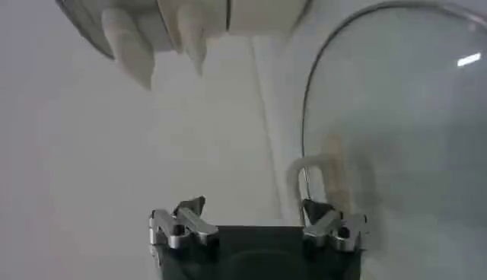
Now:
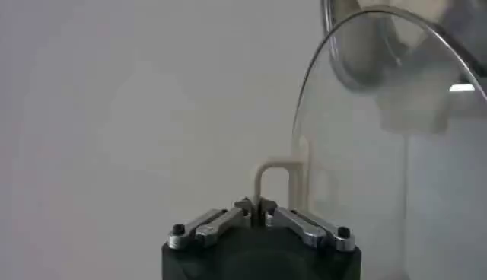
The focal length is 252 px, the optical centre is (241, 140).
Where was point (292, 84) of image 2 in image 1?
[152, 87]
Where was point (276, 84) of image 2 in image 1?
[136, 88]
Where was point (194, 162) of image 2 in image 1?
[64, 175]
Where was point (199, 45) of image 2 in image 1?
[56, 60]
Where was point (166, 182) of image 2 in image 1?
[34, 202]
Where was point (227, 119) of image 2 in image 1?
[93, 127]
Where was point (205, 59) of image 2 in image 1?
[63, 73]
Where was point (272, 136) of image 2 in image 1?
[140, 138]
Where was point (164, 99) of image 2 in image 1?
[24, 115]
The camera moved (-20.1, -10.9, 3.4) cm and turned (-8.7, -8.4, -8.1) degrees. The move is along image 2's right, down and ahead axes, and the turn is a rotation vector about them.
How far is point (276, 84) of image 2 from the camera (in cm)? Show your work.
In image 1: (136, 88)
Lens distortion: small
Without the rotation = (136, 88) rotated by (8.7, 8.4, 8.1) degrees = (184, 38)
Disparity in x = 184 - 276 = -92 px
Pixels from centre = 184 - 241 = -57 px
Depth = (focal length * move right - pixels from centre * move ahead) / disparity = (252 * (-20.1) - (-57) * 3.4) / (-92) = (-5065.2 - (-193.8)) / (-92) = -4871.4 / (-92) = 52.9 cm
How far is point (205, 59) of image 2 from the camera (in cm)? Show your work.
In image 1: (63, 73)
Lens distortion: small
Without the rotation = (63, 73) rotated by (8.7, 8.4, 8.1) degrees = (118, 16)
Disparity in x = 118 - 205 = -87 px
Pixels from centre = 118 - 241 = -123 px
Depth = (focal length * move right - pixels from centre * move ahead) / disparity = (252 * (-20.1) - (-123) * 3.4) / (-87) = (-5065.2 - (-418.2)) / (-87) = -4647 / (-87) = 53.4 cm
